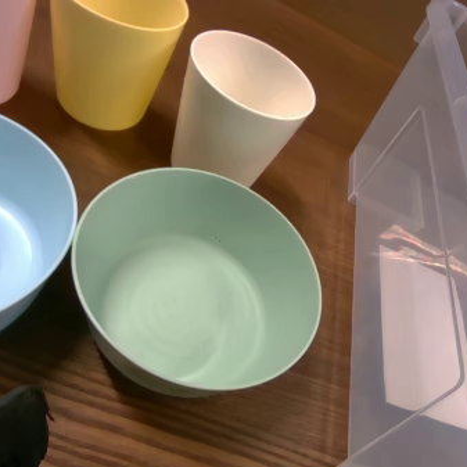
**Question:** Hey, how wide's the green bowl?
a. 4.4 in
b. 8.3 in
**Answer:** a.

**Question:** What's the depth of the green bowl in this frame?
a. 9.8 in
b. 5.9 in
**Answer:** a.

